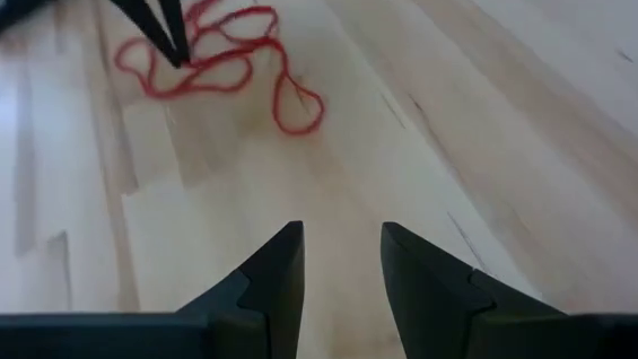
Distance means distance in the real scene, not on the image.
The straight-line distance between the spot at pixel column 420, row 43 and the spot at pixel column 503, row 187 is 0.097 m.
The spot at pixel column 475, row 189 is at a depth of 0.170 m.
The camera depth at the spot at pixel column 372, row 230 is 0.177 m.
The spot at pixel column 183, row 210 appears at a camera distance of 0.214 m.
